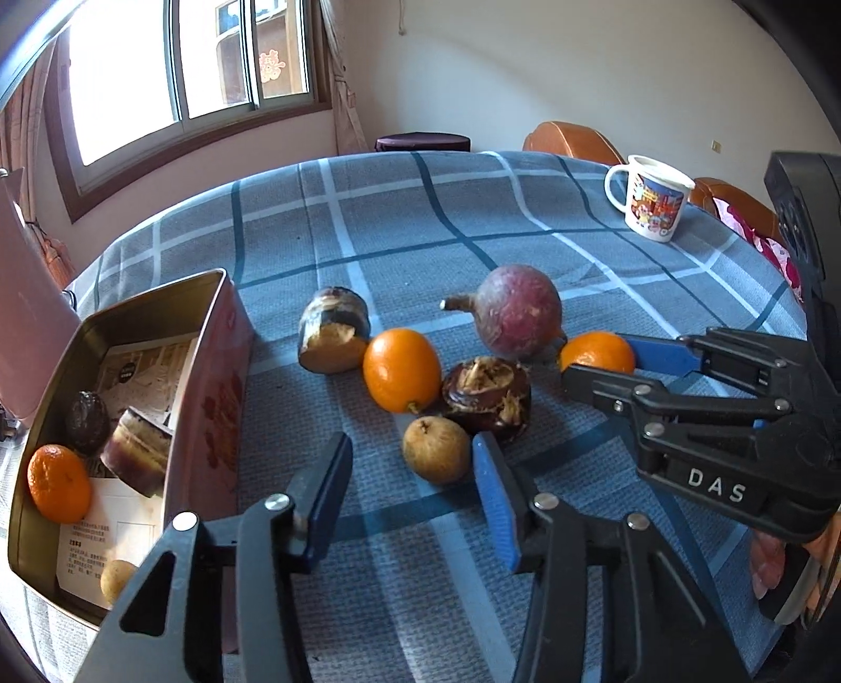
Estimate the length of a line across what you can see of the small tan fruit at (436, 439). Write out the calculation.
True span ≈ 2.8 cm
Endpoints: (436, 415), (436, 485)
Apparent span = 485 - 415 = 70 px
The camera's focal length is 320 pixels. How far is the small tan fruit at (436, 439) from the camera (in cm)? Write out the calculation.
Distance from the camera = focal length × true span / apparent span = 320 × 2.8 / 70 = 12.8 cm
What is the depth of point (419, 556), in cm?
10.8
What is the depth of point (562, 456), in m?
0.14
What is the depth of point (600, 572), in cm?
9.5
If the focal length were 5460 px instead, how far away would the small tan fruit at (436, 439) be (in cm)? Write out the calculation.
Distance from the camera = focal length × true span / apparent span = 5460 × 2.8 / 70 = 218.4 cm
